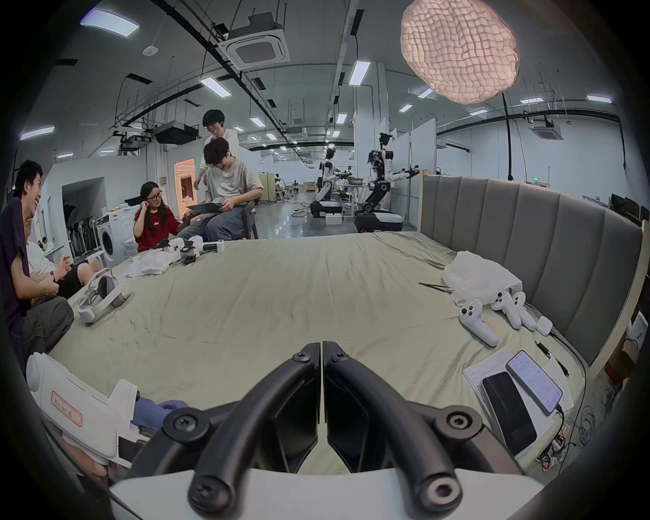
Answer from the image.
[request] Compare the depth of the point at column 390, row 222 and the point at column 367, row 173. Which is farther?
[reply] The point at column 367, row 173
[request] How far does the camera sit from the point at column 404, row 201? (in m)
[reply] 3.48 m
[request] which is deeper the point at column 184, row 233 or the white controllers at column 477, row 323
[reply] The point at column 184, row 233
[request] How far off is the point at column 306, row 224 from whoever took this picture? (in m)
[reply] 3.70 m
[request] How far do you reckon the point at column 404, row 201 is from the white controllers at column 477, row 323? (in m)
[reply] 3.62 m
[request] In this picture, how far from the camera is the point at column 430, row 250? (in m)
[reply] 0.78 m
[request] Estimate the real-world distance between the point at column 401, row 111 and the point at column 367, row 173. (in m)
[reply] 3.12 m
